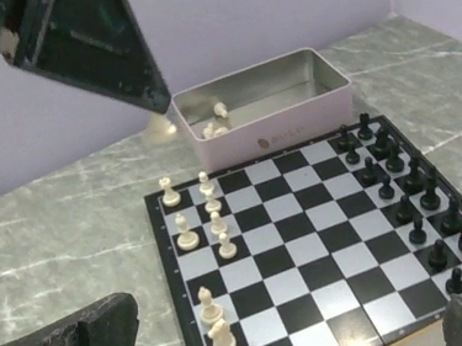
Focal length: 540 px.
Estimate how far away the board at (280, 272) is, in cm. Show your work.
True size ≈ 26.4 cm
Edge pixels: (177, 317), (461, 196)
Size in pixels = √((461 − 177)² + (317 − 196)²) = 309 px
Depth = focal length × true size ÷ size in pixels = 540 × 26.4 ÷ 309 = 46.1 cm
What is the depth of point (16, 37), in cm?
23.3
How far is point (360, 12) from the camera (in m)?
0.81
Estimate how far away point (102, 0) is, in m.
0.25
